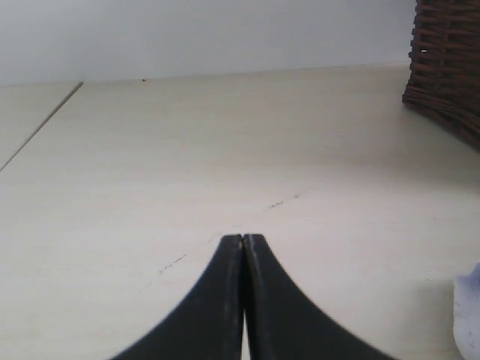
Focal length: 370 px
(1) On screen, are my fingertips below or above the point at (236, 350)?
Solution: Above.
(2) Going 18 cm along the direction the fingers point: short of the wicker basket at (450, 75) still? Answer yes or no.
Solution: Yes.
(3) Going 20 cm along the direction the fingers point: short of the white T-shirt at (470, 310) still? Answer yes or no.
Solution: No.
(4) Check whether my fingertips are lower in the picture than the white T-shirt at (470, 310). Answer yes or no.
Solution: No.
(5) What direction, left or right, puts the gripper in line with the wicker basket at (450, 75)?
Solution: right
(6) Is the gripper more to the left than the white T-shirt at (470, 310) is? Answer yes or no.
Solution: Yes.
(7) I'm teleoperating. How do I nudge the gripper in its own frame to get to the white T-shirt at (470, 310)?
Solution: 16.2 cm to the right, 11.8 cm down, 10.9 cm forward.
